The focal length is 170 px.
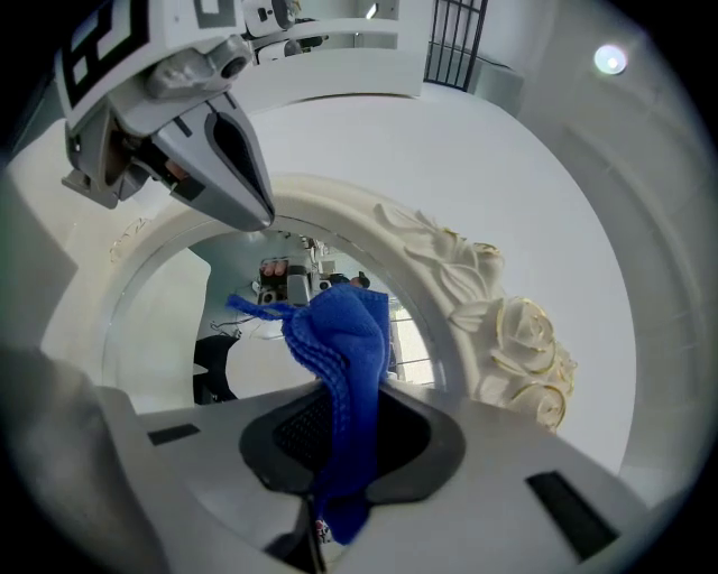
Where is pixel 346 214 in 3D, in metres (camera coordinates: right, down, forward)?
(-0.012, -0.068, 0.144)

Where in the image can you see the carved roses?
(517, 341)

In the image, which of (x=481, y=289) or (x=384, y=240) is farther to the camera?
(x=384, y=240)

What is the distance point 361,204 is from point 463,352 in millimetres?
143

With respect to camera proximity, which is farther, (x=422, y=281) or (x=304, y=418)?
(x=422, y=281)

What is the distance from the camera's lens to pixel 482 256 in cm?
9.7

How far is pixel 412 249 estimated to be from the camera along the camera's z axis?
4.76 inches

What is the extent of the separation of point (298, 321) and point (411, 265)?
0.086 metres

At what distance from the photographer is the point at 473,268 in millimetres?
101

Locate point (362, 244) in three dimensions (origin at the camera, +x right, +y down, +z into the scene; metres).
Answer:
(0.003, -0.041, 0.148)

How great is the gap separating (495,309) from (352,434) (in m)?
0.109

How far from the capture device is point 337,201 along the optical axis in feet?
0.487

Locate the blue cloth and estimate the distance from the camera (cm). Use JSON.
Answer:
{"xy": [341, 336], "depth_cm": 9.1}

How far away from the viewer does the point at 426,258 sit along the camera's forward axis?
0.116 meters

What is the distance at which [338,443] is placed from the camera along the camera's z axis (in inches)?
2.73

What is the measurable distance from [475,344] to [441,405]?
52 millimetres

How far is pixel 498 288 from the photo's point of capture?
96 millimetres

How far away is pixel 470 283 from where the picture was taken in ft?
0.333

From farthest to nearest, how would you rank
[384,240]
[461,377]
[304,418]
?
[384,240] > [461,377] > [304,418]
